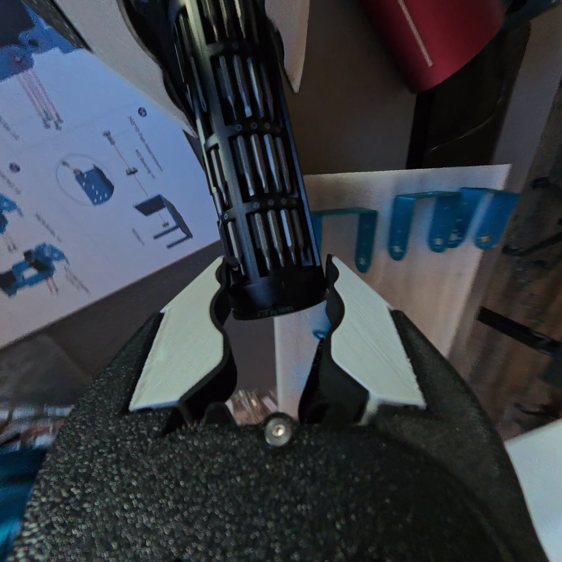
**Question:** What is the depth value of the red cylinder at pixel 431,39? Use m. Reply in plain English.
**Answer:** Around 0.153 metres.

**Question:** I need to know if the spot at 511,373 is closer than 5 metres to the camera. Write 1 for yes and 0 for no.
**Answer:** 1

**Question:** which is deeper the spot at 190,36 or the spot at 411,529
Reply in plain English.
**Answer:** Probably the spot at 190,36.

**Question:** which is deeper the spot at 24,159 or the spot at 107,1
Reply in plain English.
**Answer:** Farther: the spot at 24,159

